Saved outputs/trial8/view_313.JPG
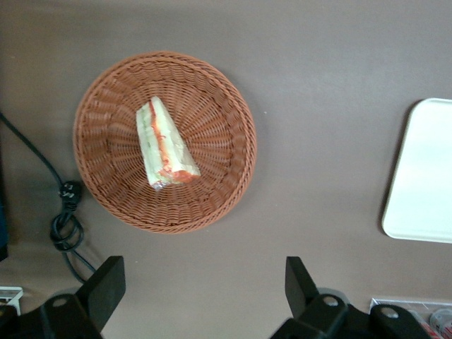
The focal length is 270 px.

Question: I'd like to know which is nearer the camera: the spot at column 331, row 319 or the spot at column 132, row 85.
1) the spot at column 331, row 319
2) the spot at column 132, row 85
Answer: 1

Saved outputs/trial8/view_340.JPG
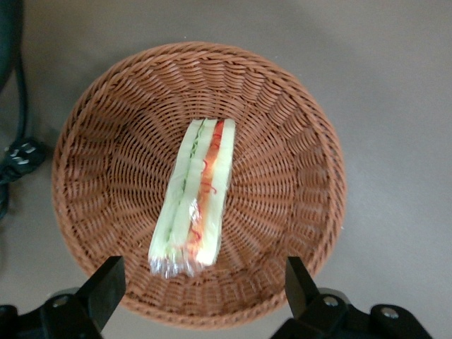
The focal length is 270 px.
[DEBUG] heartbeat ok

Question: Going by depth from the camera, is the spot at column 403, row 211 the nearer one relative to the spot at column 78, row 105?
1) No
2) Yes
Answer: 1

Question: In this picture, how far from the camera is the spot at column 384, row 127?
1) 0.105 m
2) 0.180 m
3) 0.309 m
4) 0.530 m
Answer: 3

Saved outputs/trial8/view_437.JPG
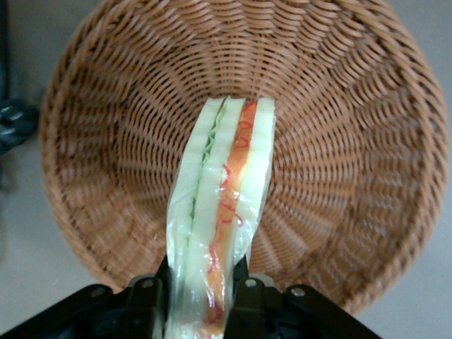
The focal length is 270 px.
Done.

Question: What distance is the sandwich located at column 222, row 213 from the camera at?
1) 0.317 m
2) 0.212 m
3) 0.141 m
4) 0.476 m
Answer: 3

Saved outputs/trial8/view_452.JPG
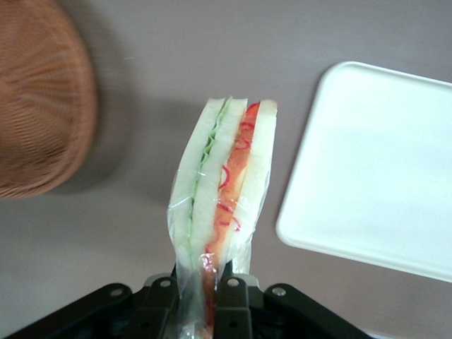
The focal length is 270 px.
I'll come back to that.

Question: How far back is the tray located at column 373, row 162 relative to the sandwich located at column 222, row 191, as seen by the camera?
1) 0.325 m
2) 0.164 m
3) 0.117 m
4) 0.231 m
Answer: 4

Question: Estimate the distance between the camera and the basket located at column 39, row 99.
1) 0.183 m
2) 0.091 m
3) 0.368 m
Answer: 3

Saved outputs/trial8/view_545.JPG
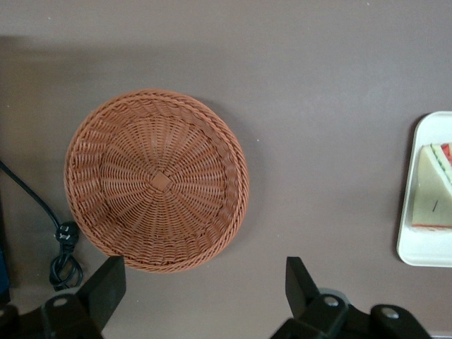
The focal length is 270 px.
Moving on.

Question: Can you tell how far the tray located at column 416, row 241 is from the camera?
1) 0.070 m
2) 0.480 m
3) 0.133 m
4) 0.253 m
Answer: 2

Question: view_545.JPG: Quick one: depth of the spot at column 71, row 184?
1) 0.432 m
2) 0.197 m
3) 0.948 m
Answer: 1

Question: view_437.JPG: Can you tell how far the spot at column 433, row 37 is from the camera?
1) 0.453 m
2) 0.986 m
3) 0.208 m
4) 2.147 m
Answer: 3

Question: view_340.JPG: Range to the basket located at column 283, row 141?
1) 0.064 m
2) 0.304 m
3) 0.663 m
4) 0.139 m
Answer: 2

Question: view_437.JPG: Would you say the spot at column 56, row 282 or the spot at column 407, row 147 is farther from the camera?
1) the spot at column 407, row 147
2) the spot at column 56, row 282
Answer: 2

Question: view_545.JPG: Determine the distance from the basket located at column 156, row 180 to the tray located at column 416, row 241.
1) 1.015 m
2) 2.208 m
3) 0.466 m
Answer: 3

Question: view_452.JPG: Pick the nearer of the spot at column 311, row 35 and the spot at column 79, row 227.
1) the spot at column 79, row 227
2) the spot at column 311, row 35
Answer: 2

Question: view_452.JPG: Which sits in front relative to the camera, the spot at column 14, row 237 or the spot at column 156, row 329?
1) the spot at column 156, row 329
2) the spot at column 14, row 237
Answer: 1

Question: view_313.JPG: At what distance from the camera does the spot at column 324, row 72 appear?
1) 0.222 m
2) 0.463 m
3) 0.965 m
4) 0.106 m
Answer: 2

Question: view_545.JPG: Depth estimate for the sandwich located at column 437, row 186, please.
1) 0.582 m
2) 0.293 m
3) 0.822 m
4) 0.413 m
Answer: 4

